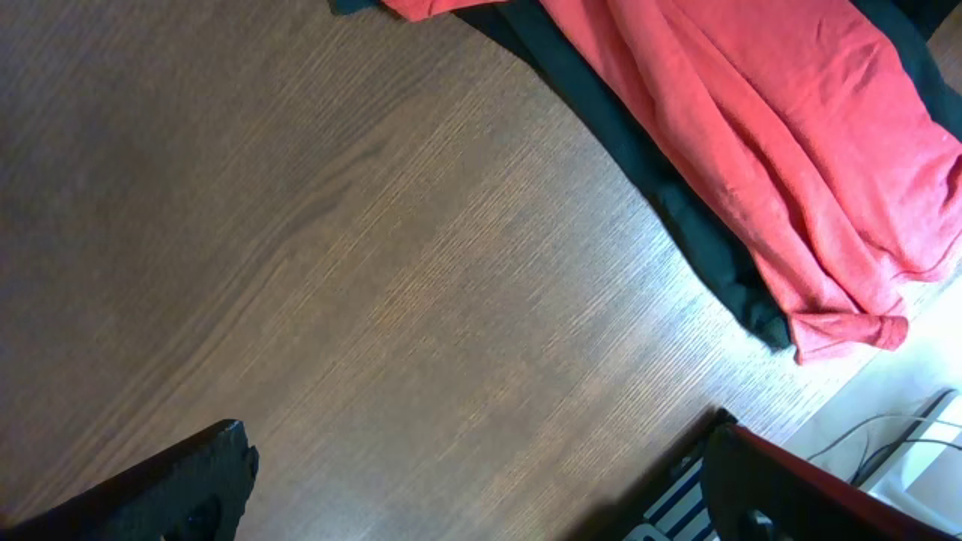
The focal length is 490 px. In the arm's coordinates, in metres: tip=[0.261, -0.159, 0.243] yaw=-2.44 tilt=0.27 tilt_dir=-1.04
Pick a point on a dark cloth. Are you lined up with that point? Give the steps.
Dark cloth: at (633, 148)
Spot straight below the gripper: (461, 259)
Gap right in the image ~ 0.116 m
Gap up in the image ~ 0.079 m
Image right, in the arm's axes = (cos(yaw), sin(yaw)) = (cos(-2.44), sin(-2.44)) = (-0.764, -0.645)
Image up, in the arm's axes = (-sin(yaw), cos(yaw)) = (0.645, -0.764)
Move = gap right * image right + gap up * image up = 0.116 * (-0.764, -0.645) + 0.079 * (0.645, -0.764) = (-0.038, -0.135) m
New position = tip + move = (0.261, -0.159) + (-0.038, -0.135) = (0.223, -0.294) m
Length of the move = sqrt((-0.038)**2 + (-0.135)**2) = 0.140 m
Lined up (within 0.02 m)? 0.140 >= 0.02, so no
